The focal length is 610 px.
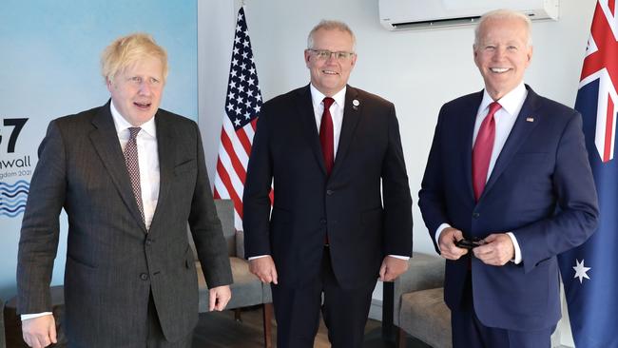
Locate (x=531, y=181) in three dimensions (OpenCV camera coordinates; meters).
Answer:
(0.72, 0.02, 1.95)

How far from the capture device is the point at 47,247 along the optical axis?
1.87 metres

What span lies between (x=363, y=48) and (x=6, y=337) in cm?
309

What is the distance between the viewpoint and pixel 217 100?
5520 millimetres

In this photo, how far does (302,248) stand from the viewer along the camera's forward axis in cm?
244

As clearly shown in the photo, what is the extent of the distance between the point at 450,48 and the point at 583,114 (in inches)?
46.4

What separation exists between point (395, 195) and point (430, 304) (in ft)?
3.68

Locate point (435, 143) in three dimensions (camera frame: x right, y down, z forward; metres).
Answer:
(0.48, -0.12, 2.30)

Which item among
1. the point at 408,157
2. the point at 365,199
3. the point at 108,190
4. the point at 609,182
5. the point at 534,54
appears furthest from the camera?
the point at 408,157

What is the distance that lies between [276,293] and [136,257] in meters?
0.80

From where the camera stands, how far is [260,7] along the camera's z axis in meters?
5.35

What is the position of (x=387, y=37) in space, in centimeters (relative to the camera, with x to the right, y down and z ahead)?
(57, -100, 443)

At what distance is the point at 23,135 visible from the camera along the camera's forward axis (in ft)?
13.3

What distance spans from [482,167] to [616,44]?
1546mm

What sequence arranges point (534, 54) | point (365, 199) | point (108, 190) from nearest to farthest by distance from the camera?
1. point (108, 190)
2. point (365, 199)
3. point (534, 54)

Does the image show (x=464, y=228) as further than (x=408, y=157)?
No

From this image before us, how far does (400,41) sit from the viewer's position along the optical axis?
436 centimetres

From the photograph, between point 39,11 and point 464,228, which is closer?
point 464,228

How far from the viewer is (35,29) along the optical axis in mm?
4094

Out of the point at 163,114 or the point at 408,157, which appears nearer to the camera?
the point at 163,114

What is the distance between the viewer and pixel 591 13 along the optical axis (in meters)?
3.45

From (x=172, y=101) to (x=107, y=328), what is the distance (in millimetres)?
3397

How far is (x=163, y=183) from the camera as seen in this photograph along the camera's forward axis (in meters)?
1.94
